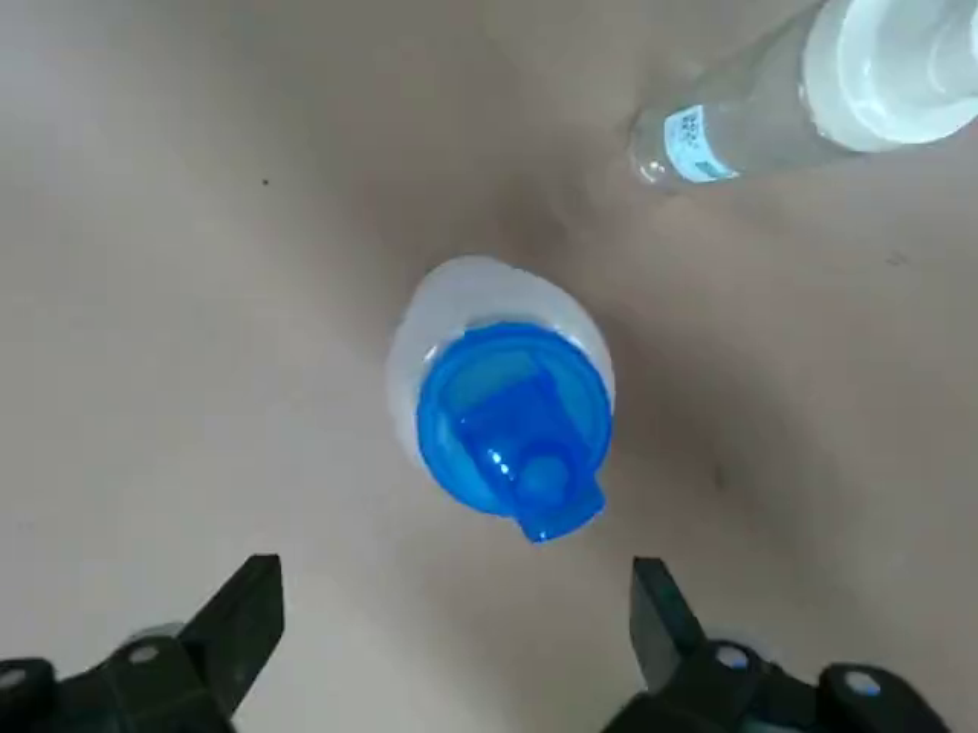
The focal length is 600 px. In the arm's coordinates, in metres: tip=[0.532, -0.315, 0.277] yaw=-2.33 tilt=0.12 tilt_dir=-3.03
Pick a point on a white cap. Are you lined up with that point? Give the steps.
White cap: pixel (891, 64)
Going straight down, the gripper lands at: (457, 509)
Gap right in the image ≈ 0.137 m
Gap up in the image ≈ 0.138 m
Image right, in the arm's axes = (cos(yaw), sin(yaw)) = (cos(-2.33), sin(-2.33)) = (-0.688, -0.725)
Image up, in the arm's axes = (-sin(yaw), cos(yaw)) = (0.725, -0.688)
Move = gap right × image right + gap up × image up = 0.137 × (-0.688, -0.725) + 0.138 × (0.725, -0.688) = (0.006, -0.194) m
Target = tip + move = (0.532, -0.315) + (0.006, -0.194) = (0.538, -0.509) m
Distance to move = √(0.006² + (-0.194)²) = 0.194 m
Lined up (within 0.02 m)? 0.194 ≥ 0.02, so no
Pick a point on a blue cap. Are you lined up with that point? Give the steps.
Blue cap: pixel (514, 405)
Going straight down, the gripper lands at: (457, 509)
Gap right in the image ≈ 0.018 m
Gap up in the image ≈ 0.036 m
Image right, in the arm's axes = (cos(yaw), sin(yaw)) = (cos(-2.33), sin(-2.33)) = (-0.688, -0.725)
Image up, in the arm's axes = (-sin(yaw), cos(yaw)) = (0.725, -0.688)
Move = gap right × image right + gap up × image up = 0.018 × (-0.688, -0.725) + 0.036 × (0.725, -0.688) = (0.014, -0.038) m
Target = tip + move = (0.532, -0.315) + (0.014, -0.038) = (0.546, -0.353) m
Distance to move = √(0.014² + (-0.038)²) = 0.040 m
Lined up (within 0.02 m)? 0.040 ≥ 0.02, so no
